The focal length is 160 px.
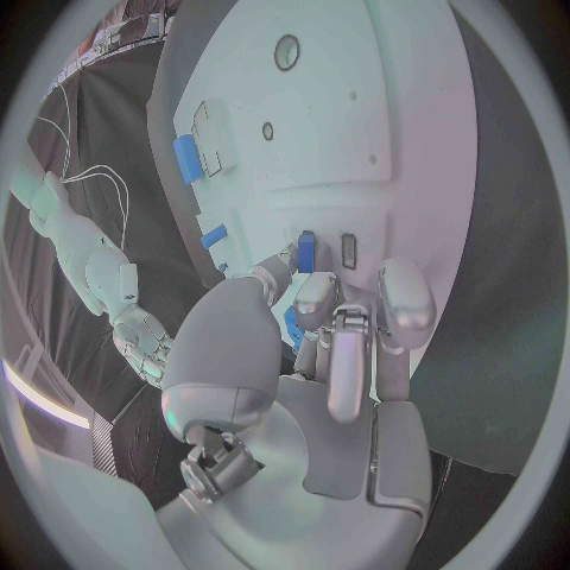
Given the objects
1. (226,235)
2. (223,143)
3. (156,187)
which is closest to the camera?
(223,143)

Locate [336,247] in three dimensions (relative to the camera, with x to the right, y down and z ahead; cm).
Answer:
(3.8, -2.5, 11.9)

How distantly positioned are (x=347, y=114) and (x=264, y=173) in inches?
3.32

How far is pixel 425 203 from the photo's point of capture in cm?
6.7

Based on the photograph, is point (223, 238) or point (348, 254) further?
point (223, 238)

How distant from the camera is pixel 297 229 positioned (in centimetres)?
13.9

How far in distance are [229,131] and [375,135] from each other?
150mm

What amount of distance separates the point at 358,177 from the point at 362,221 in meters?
0.023

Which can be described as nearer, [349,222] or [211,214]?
[349,222]

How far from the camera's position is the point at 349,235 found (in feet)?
0.345

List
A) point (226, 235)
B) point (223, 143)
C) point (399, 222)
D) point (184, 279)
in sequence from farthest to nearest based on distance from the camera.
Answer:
1. point (184, 279)
2. point (226, 235)
3. point (223, 143)
4. point (399, 222)

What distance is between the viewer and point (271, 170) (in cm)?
12.4

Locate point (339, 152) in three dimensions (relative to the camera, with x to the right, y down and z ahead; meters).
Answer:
(0.031, -0.066, 0.082)

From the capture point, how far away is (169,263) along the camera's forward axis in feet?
2.838

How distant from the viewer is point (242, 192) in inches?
6.83

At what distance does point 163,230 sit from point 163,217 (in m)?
0.064

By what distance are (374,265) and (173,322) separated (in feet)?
4.200

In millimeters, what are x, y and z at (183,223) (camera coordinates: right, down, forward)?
(-357, -175, 467)

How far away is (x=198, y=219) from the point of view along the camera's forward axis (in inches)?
11.19

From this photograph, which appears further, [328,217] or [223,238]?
[223,238]

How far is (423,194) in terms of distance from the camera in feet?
0.217

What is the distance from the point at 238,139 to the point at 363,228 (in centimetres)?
14.3

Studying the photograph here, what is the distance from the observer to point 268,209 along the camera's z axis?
15.7 cm
